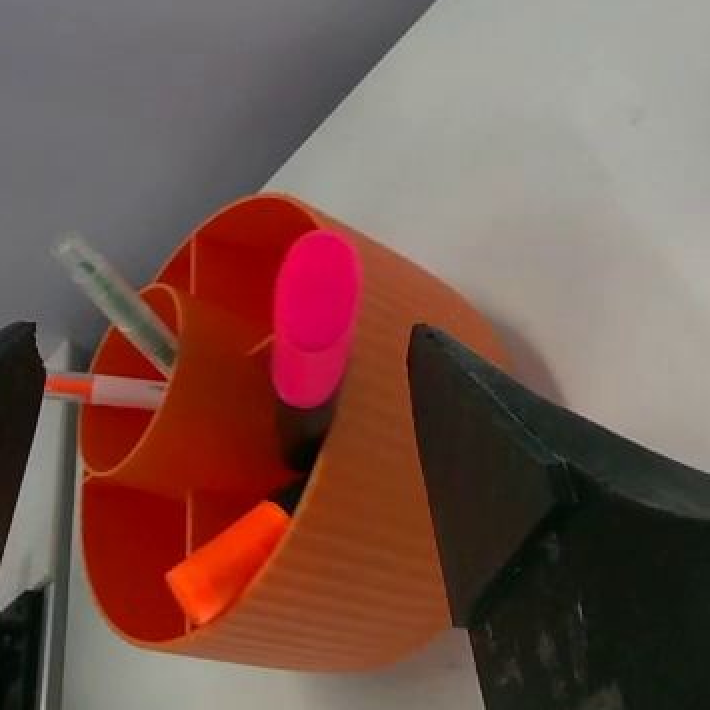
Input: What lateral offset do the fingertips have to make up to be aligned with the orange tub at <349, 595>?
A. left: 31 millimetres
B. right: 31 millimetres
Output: B. right: 31 millimetres
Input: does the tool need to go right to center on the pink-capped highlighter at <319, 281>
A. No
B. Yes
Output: B. Yes
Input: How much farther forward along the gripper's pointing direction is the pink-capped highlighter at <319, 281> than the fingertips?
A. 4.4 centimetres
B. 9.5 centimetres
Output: A. 4.4 centimetres
